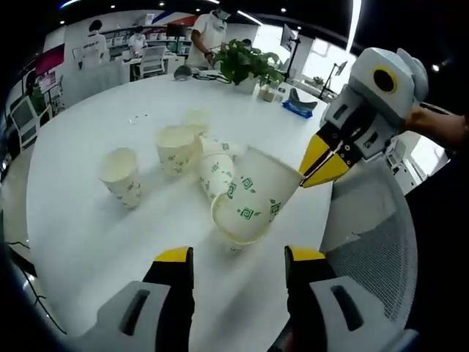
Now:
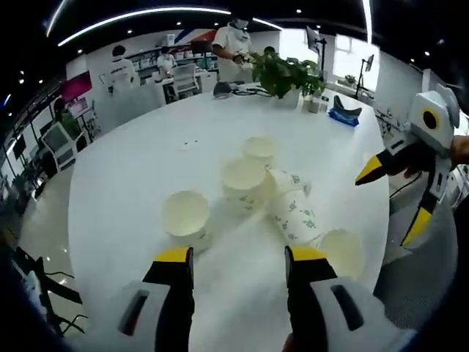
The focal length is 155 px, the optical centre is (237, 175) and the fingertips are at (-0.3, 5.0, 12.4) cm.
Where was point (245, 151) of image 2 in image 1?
[185, 122]
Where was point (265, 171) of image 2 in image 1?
[196, 137]
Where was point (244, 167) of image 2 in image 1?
[176, 131]
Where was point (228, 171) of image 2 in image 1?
[162, 134]
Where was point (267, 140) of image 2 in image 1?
[205, 113]
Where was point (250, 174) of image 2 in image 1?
[180, 137]
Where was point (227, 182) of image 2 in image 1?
[160, 144]
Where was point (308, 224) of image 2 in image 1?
[230, 184]
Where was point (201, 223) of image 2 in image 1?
[127, 172]
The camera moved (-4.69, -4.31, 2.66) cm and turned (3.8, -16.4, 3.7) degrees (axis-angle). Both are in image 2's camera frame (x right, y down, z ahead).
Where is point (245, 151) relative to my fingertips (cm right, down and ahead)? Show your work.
Match in image 1: (185, 122)
Lens distortion: too large to triangulate
Estimated depth ≈ 29.7 cm
Right of the camera ≈ 1.4 cm
Down from the camera ≈ -4.7 cm
From the fingertips = (right, down, depth) - fingertips = (1.4, -4.7, 29.7) - (-0.3, 5.0, 12.4) = (1.7, -9.7, 17.3) cm
Would closing now pinch that exact spot? no
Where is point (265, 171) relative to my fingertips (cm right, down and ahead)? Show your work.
Match in image 1: (196, 137)
Lens distortion: too large to triangulate
Estimated depth ≈ 26.7 cm
Right of the camera = (x - centre x) · depth / focal length = (265 - 237) · 26.7 / 155 = 4.8 cm
Down from the camera = (y - centre y) · depth / focal length = (171 - 175) · 26.7 / 155 = -0.7 cm
From the fingertips = (right, down, depth) - fingertips = (4.8, -0.7, 26.7) - (-0.3, 5.0, 12.4) = (5.1, -5.7, 14.3) cm
Would closing now pinch that exact spot? no
